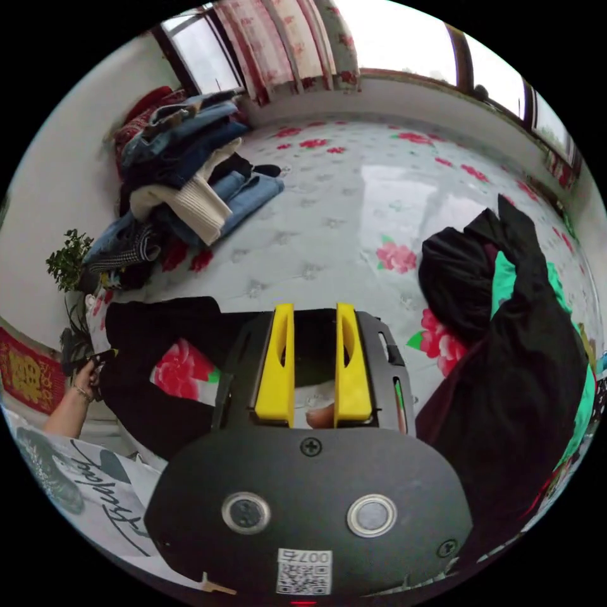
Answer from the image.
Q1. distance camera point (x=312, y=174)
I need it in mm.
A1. 555

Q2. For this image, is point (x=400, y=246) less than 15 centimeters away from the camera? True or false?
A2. false

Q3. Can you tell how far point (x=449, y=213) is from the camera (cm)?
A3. 37.4

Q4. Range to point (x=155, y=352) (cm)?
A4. 37.9

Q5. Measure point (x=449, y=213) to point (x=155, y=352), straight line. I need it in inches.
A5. 37.2

